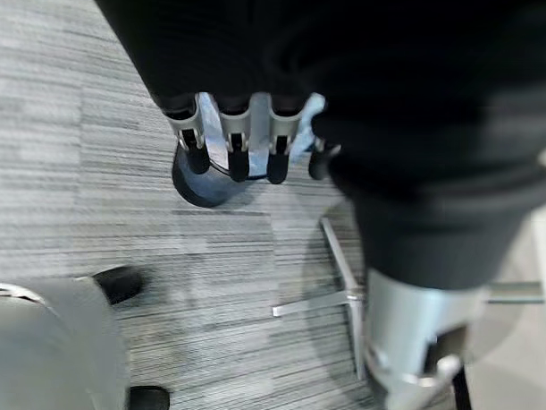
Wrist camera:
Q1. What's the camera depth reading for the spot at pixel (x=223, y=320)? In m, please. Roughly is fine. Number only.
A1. 0.60

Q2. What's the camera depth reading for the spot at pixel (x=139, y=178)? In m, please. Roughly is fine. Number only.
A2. 0.60

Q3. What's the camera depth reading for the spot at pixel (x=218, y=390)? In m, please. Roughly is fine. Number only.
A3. 0.57

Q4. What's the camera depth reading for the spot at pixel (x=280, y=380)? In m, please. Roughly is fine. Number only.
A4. 0.62

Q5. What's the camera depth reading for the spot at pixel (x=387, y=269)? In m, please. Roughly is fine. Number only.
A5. 0.07

